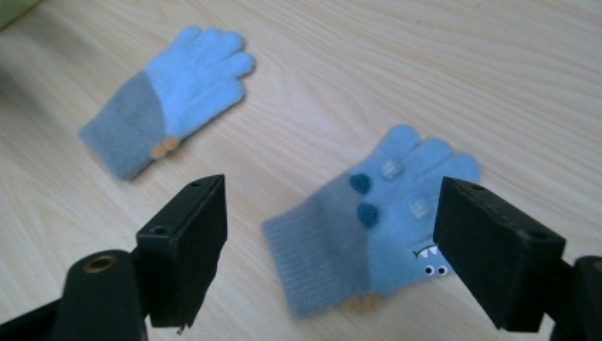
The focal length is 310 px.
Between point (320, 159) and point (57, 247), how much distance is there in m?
0.182

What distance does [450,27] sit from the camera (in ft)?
0.748

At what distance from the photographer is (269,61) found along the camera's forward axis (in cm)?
23.7

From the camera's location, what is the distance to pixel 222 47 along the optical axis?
238 millimetres

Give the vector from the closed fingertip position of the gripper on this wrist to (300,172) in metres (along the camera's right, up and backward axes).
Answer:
(-0.009, 0.005, -0.089)

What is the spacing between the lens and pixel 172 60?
235 mm

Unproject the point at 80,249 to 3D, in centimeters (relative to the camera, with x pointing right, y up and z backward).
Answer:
(-14.3, -5.1, -19.9)

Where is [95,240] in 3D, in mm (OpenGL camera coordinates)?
(-134, -46, -200)

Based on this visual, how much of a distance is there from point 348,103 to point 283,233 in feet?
0.336

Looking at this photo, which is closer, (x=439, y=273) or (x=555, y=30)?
(x=439, y=273)

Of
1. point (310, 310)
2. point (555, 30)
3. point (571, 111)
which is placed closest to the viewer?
point (310, 310)

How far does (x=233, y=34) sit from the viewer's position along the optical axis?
241 mm

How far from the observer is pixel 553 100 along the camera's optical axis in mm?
198

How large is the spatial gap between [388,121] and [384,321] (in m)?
0.122

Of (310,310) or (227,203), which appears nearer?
(310,310)

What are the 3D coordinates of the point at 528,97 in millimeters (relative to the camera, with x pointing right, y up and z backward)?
(150, 48, -201)

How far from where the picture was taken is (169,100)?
0.221 metres

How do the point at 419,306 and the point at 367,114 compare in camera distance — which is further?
the point at 367,114

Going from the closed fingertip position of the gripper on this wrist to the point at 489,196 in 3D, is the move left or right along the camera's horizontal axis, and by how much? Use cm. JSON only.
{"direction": "right", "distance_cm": 4.3}

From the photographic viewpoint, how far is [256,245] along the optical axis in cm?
18.7

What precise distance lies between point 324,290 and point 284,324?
3.2 cm

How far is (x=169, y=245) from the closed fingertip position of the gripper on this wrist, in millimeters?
61

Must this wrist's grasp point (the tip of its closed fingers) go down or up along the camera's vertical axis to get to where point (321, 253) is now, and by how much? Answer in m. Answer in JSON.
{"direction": "down", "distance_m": 0.038}

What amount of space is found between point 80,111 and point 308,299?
22.5 cm

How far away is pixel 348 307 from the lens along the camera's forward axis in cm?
16.8

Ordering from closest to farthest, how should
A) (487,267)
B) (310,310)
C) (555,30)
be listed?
1. (487,267)
2. (310,310)
3. (555,30)

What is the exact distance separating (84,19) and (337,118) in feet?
0.834
